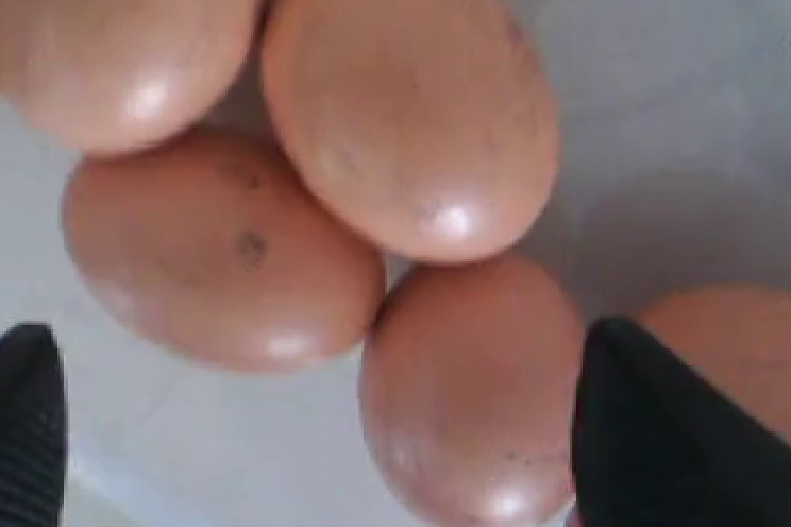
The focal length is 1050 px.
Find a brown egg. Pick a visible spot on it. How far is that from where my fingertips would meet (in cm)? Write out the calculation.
Where the fingertips would meet: pixel (321, 396), depth ≈ 12.0 cm
Brown egg: pixel (411, 103), depth ≈ 14.5 cm
Forward = object depth - fingertip depth = 14.5 - 12.0 = 2.5 cm
Right of the fingertips ≈ 1.2 cm
Down from the fingertips ≈ -3.4 cm
Straight-line distance = √(forward² + right² + down²) = √(2.5² + 1.2² + (-3.4)²) = 4.4 cm
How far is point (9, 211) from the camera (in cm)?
21.8
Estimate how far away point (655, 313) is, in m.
0.18
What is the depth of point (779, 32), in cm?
18.6
